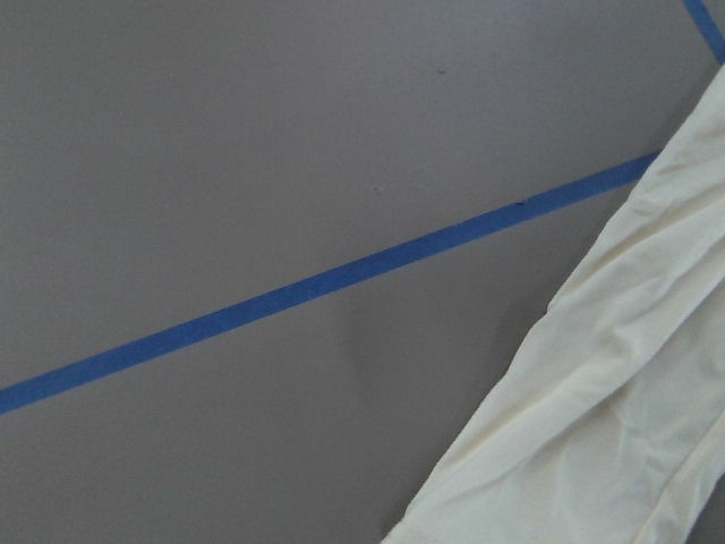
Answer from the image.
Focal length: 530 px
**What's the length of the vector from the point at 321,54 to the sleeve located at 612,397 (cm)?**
My estimate is 20.7 centimetres.

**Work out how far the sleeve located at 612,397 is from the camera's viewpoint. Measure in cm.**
Depth: 21.9 centimetres.

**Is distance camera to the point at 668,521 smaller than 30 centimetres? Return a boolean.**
true

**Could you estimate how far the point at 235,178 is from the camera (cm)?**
Depth: 24.5 centimetres.

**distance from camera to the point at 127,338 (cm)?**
It's roughly 22.7 centimetres from the lens.

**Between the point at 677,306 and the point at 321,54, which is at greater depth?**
The point at 321,54 is the farther one.

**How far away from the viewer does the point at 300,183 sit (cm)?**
24.5 centimetres or so.

